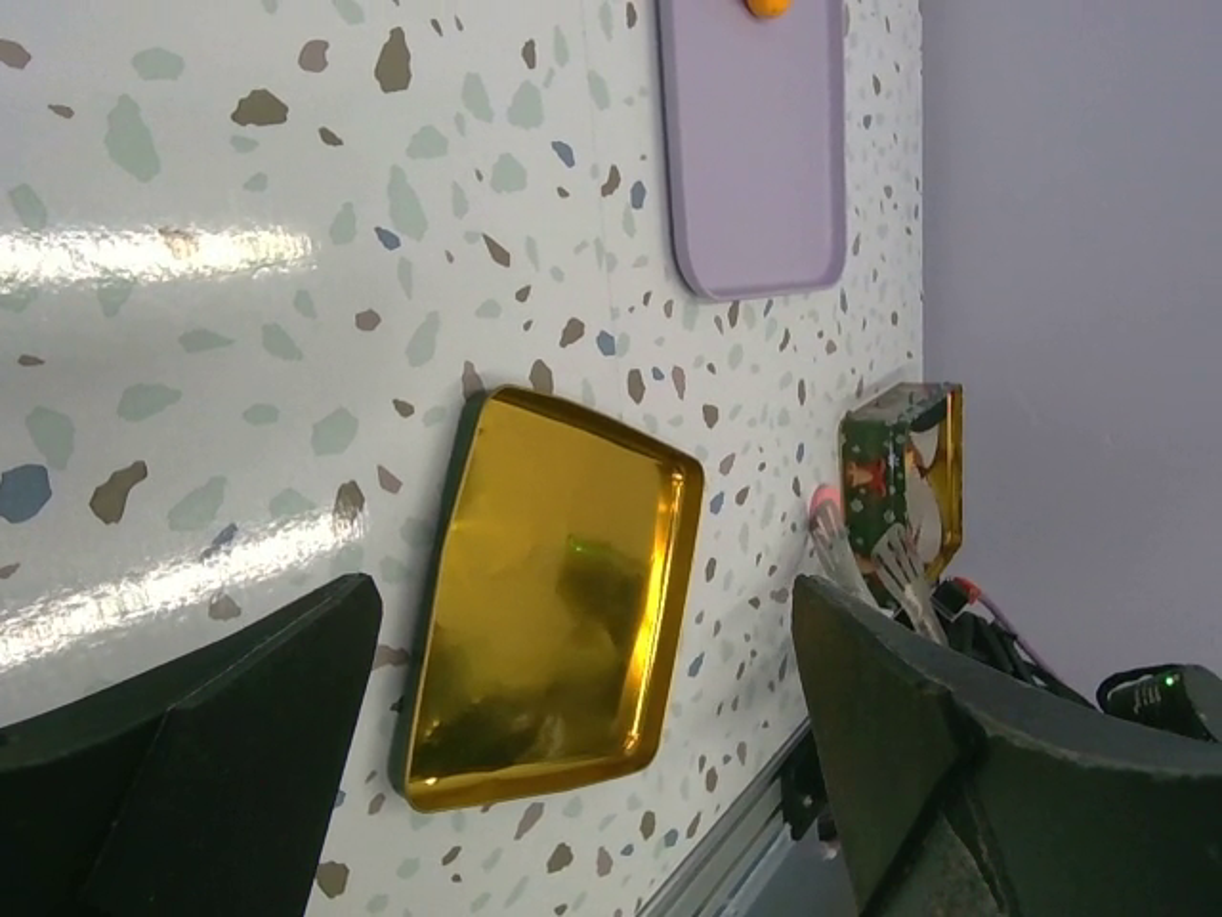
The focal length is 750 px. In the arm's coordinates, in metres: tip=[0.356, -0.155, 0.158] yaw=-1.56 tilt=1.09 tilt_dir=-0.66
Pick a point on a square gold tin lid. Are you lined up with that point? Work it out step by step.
Square gold tin lid: at (566, 545)
Where the gripper would land, going straight down: (249, 517)
Offset right in the picture ≈ 0.151 m
Offset up in the picture ≈ -0.031 m
Picture right, in the arm's axes = (cos(yaw), sin(yaw)) = (cos(-1.56), sin(-1.56)) = (0.011, -1.000)
Picture up, in the arm's axes = (-sin(yaw), cos(yaw)) = (1.000, 0.011)
Move = offset right × picture right + offset up × picture up = 0.151 × (0.011, -1.000) + (-0.031) × (1.000, 0.011) = (-0.029, -0.151) m
Goal = tip + move = (0.356, -0.155) + (-0.029, -0.151) = (0.327, -0.306) m
Distance to move = √((-0.029)² + (-0.151)²) = 0.154 m
Lined up (within 0.02 m)? 0.154 ≥ 0.02, so no
